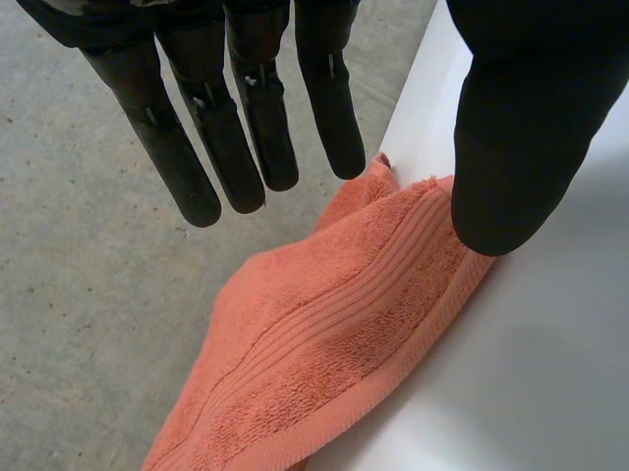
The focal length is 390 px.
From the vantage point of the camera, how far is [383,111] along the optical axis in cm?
51.2

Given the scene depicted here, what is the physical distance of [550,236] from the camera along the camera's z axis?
12.1cm

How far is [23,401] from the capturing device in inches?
13.76

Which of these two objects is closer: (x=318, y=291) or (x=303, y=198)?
(x=318, y=291)

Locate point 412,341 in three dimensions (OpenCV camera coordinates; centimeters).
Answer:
(4.0, 4.3, 15.9)

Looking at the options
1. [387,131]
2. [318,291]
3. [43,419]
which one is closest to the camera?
[318,291]

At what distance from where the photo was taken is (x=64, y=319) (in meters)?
0.371

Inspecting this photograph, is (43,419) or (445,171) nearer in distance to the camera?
(445,171)

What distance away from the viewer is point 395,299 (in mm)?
174

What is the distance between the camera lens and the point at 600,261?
9.9cm

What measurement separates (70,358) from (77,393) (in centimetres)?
3.4

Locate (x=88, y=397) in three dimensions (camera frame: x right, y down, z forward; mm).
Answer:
(-214, 151, 362)

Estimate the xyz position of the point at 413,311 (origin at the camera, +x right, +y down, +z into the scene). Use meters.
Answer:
(0.042, 0.031, 0.165)

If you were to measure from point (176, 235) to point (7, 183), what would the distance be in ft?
0.562

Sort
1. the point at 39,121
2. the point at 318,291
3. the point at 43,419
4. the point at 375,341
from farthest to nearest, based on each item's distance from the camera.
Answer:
the point at 39,121 → the point at 43,419 → the point at 318,291 → the point at 375,341

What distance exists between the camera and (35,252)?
1.238ft

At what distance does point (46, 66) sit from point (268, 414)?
0.456 metres

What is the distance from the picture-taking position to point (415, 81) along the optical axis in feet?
1.488

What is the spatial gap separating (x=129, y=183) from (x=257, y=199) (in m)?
0.325

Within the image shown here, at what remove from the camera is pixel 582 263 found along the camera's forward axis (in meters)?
0.104

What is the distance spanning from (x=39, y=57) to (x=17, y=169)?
0.132 m

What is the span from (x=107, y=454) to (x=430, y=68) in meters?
0.493

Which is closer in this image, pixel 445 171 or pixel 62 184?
pixel 445 171
